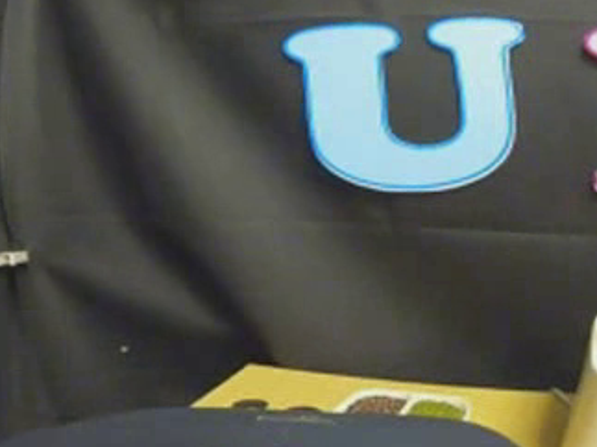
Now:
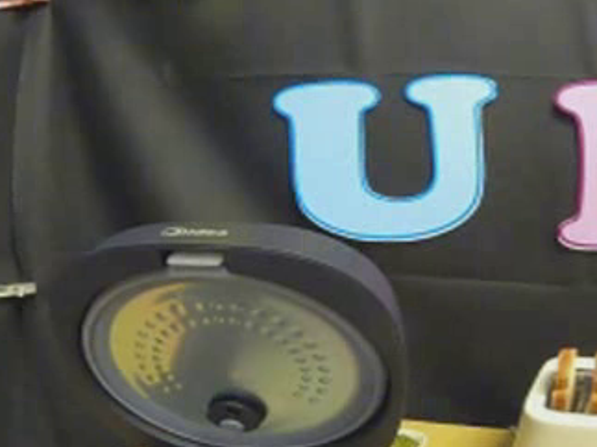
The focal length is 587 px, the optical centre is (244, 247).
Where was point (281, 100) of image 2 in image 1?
[293, 45]
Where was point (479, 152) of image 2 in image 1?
[509, 96]
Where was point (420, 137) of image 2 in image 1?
[445, 81]
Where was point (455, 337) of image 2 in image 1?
[489, 293]
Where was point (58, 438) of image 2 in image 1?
[61, 419]
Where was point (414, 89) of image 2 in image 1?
[437, 32]
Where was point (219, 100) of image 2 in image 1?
[223, 47]
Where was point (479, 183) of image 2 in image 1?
[510, 129]
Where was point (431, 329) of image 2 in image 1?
[463, 286]
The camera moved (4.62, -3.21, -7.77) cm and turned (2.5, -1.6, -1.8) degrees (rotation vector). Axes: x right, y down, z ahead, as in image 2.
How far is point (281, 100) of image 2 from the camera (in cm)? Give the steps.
In image 1: (293, 45)
Lens distortion: too large to triangulate
Estimated depth ≈ 91.5 cm
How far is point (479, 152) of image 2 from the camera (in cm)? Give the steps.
In image 1: (509, 96)
Lens distortion: too large to triangulate
Estimated depth ≈ 81.8 cm
